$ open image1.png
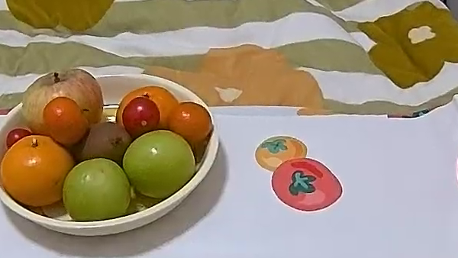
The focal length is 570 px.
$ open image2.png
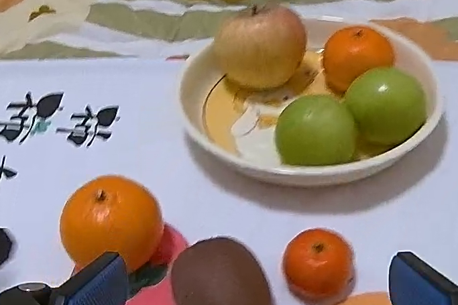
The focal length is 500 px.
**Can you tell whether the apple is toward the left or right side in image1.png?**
left

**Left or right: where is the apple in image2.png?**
right

